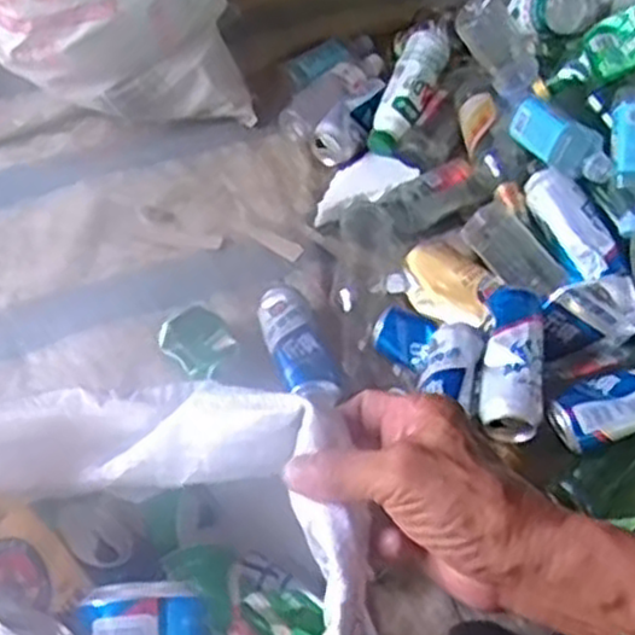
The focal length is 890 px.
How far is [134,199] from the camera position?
1.289 meters

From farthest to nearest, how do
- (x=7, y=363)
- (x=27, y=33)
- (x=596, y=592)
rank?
(x=27, y=33) → (x=7, y=363) → (x=596, y=592)

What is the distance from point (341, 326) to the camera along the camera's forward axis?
3.579ft

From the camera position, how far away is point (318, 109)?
134.5cm

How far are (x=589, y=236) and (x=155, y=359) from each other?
21.71 inches

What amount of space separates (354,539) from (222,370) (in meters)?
0.650

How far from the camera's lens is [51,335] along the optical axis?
1138 millimetres

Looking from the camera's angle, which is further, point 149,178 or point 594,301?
point 149,178

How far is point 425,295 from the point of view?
3.674ft

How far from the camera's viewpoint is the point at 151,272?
1.214 m

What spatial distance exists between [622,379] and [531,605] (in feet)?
2.019

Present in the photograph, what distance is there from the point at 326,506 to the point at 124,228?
0.912m

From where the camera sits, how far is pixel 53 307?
45.97 inches

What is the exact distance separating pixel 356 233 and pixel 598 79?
361 mm

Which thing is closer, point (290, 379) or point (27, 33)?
point (290, 379)

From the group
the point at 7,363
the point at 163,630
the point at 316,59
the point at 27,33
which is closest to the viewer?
the point at 163,630

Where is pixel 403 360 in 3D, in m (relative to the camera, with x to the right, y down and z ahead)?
(0.103, 0.051, 1.058)

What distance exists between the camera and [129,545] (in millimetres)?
540

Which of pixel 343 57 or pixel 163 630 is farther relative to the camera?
pixel 343 57

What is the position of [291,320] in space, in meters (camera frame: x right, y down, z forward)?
(-0.031, 0.004, 1.070)

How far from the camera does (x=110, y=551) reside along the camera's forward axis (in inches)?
21.01

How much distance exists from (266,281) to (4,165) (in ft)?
1.668

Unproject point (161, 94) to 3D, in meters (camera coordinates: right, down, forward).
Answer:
(-0.236, -0.336, 1.346)
